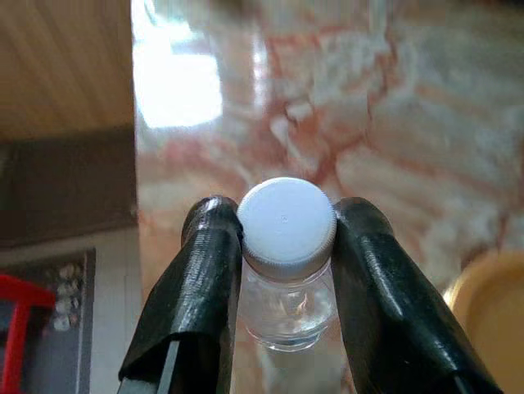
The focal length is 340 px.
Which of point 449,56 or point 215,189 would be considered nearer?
point 215,189

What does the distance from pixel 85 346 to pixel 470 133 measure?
0.982 metres

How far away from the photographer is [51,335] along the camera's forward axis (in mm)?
885

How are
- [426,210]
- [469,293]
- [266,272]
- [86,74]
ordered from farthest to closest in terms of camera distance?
1. [86,74]
2. [426,210]
3. [469,293]
4. [266,272]

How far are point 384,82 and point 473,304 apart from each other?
272 millimetres

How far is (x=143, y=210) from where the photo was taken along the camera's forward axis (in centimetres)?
27.7

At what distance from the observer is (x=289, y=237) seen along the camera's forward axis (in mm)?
91

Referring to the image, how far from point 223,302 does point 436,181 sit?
0.940 ft

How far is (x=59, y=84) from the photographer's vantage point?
3.600 ft

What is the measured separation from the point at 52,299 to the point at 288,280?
106.9 cm

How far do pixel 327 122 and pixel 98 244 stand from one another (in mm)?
928

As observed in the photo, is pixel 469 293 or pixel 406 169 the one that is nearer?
pixel 469 293

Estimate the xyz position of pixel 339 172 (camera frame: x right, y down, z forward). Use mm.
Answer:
(69, -22, 300)

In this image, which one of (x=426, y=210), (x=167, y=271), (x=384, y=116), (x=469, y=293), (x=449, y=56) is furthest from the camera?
(x=449, y=56)

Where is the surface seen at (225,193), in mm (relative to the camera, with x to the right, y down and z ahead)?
(-32, -2, 286)

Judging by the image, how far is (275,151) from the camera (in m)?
0.314

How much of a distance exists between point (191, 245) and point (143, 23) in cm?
47.1

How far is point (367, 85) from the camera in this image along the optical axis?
14.54 inches

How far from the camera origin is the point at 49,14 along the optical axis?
3.007 feet

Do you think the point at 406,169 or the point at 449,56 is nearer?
the point at 406,169

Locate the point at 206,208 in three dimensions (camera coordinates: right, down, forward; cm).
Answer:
(-1.6, 0.4, 9.3)

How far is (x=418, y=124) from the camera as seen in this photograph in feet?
1.101

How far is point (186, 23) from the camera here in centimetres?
44.7
